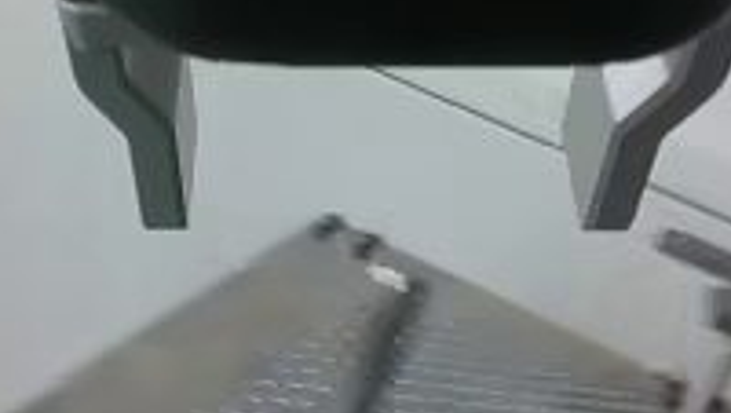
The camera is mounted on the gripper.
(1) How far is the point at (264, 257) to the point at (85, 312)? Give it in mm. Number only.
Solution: 772
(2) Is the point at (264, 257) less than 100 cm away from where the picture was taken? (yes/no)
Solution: Yes.
